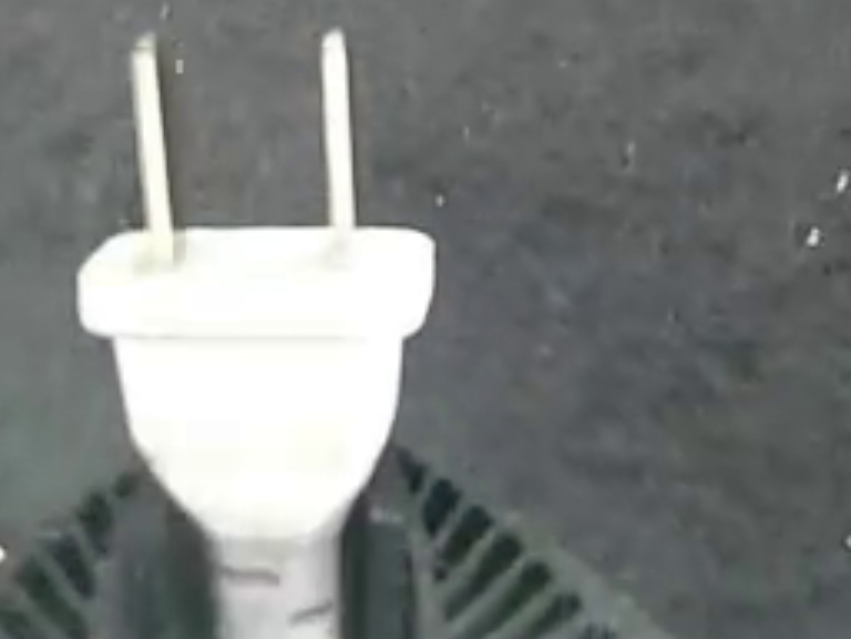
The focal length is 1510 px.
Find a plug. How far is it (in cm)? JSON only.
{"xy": [257, 351], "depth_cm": 11.4}
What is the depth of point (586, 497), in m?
0.203
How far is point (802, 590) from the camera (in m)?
0.200
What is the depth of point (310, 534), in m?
0.119
